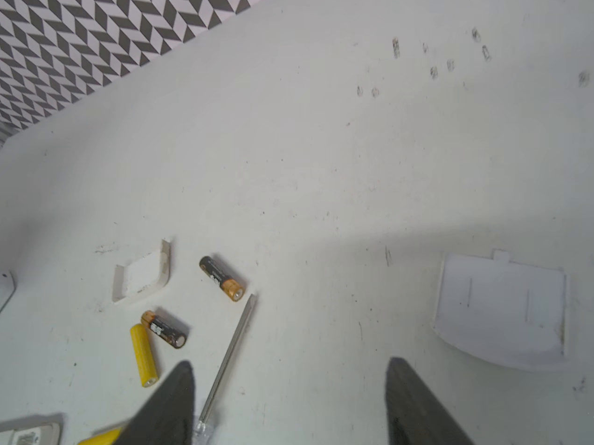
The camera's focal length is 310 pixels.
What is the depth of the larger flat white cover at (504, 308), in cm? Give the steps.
Real size ~ 4.3 cm
Endpoints: (496, 364), (512, 261)
Size in pixels = sqrt((512 - 496)**2 + (364 - 261)**2) = 104 px
Distance = focal length * real size / size in pixels = 310 * 4.3 / 104 = 12.8 cm
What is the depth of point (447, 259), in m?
0.158
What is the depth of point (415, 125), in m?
0.204
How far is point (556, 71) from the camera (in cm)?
17.5
